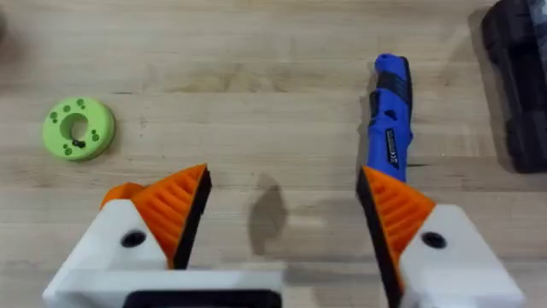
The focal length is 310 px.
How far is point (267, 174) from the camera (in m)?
0.42
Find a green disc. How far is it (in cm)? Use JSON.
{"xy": [79, 109], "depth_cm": 42.2}
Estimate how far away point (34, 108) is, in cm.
44.6
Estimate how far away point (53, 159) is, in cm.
42.9
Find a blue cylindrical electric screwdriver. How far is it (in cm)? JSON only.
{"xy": [390, 133], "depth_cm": 38.3}
